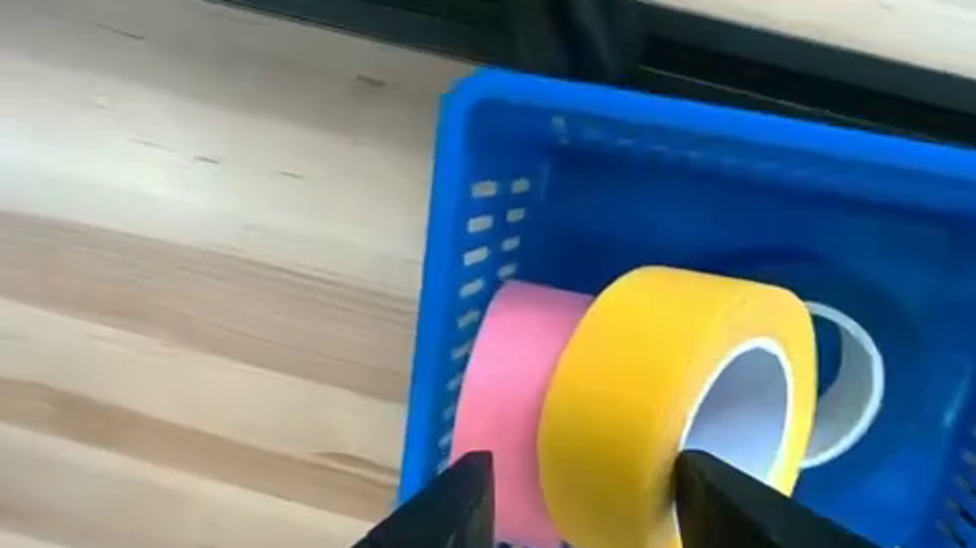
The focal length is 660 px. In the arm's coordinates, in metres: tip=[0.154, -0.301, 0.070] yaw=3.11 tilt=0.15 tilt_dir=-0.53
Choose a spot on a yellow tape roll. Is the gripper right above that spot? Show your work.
Yellow tape roll: pixel (685, 371)
Spot straight below the gripper: (595, 474)
Error right in the image ≈ 0.013 m
Error up in the image ≈ 0.018 m
Image right, in the arm's axes = (cos(yaw), sin(yaw)) = (cos(3.11), sin(3.11)) = (-1.000, 0.032)
Image up, in the arm's axes = (-sin(yaw), cos(yaw)) = (-0.032, -1.000)
Move = error right * image right + error up * image up = 0.013 * (-1.000, 0.032) + 0.018 * (-0.032, -1.000) = (-0.014, -0.018) m
Goal = tip + move = (0.154, -0.301) + (-0.014, -0.018) = (0.140, -0.319) m
Length of the move = sqrt((-0.014)^2 + (-0.018)^2) = 0.023 m
Lined up (within 0.02 m)? 0.023 >= 0.02, so no
